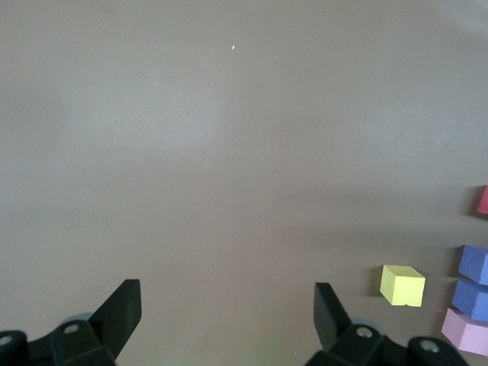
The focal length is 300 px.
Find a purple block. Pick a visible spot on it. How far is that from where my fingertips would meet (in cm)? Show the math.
Where the fingertips would meet: pixel (227, 298), depth ~ 16.4 cm
Purple block: pixel (473, 266), depth ~ 59.9 cm
Forward = object depth - fingertip depth = 59.9 - 16.4 = 43.5 cm
Right of the fingertips ~ 47.5 cm
Down from the fingertips ~ 10.2 cm
Straight-line distance = sqrt(forward**2 + right**2 + down**2) = sqrt(43.5**2 + 47.5**2 + 10.2**2) = 65.2 cm
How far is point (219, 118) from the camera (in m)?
0.621
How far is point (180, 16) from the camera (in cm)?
60.0
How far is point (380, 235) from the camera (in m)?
0.636
